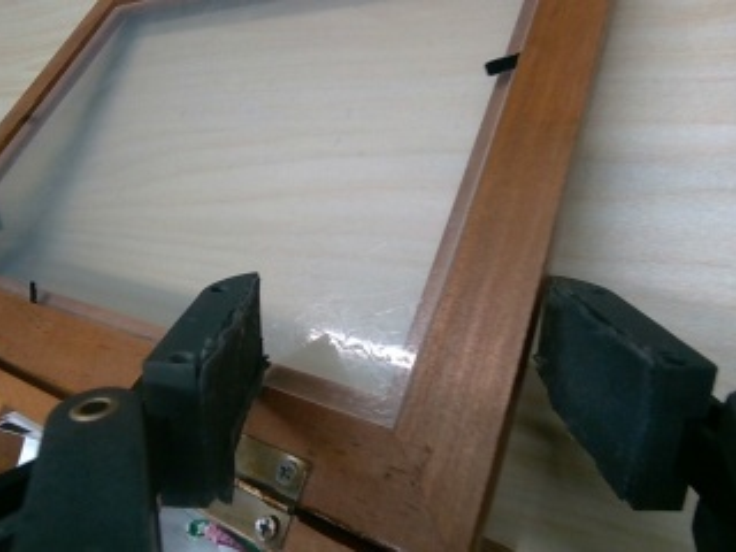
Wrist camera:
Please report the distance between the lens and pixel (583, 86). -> ~109 millimeters.
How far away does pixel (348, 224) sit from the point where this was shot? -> ~165 millimeters.
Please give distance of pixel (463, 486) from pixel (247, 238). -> ~127 millimeters.
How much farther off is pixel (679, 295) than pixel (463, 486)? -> ~38 millimeters.
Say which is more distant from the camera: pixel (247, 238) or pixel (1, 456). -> Pixel (247, 238).
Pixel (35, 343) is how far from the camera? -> ~138 millimeters.
